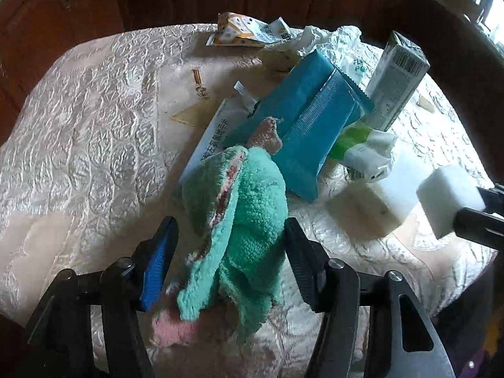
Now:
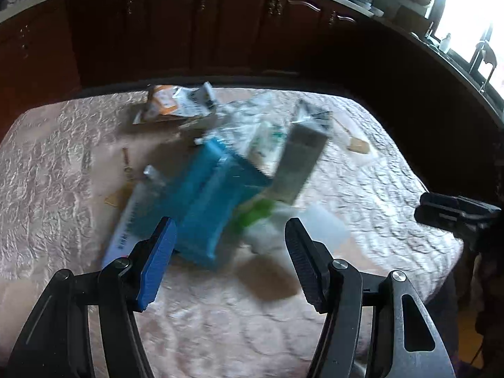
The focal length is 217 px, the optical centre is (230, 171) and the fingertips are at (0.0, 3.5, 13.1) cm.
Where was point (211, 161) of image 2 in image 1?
[323, 72]
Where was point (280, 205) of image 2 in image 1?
[378, 132]
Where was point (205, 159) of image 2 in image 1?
[318, 68]
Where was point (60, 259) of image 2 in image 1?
[107, 185]
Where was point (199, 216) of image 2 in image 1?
[310, 129]
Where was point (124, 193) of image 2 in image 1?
[199, 110]
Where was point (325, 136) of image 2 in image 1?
[424, 65]
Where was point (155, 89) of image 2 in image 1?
[229, 16]
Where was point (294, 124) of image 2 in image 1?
[399, 48]
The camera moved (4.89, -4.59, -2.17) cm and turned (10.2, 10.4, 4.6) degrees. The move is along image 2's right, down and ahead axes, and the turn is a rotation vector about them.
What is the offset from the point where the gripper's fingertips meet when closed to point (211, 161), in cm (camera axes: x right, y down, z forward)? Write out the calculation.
Match in image 1: (323, 72)
Lens distortion: too large to triangulate
Depth: about 18.6 cm
Right of the camera = (x - centre x) * depth / focal length = (211 - 230) * 18.6 / 217 = -1.6 cm
Down from the camera = (y - centre y) * depth / focal length = (161 - 171) * 18.6 / 217 = -0.9 cm
Offset = (right, down, depth) - fingertips = (-1.6, -0.9, 18.6) - (0.0, 3.5, 13.1) = (-1.6, -4.4, 5.5) cm
Between the fingers? no
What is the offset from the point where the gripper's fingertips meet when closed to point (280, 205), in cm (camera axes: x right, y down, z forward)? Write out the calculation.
Match in image 1: (378, 132)
Lens distortion: too large to triangulate
Depth: about 20.5 cm
Right of the camera: about 4.9 cm
Down from the camera: about 3.2 cm
Offset = (right, down, depth) - fingertips = (4.9, 3.2, 20.5) - (0.0, 3.5, 13.1) = (4.9, -0.3, 7.4) cm
Between the fingers? no
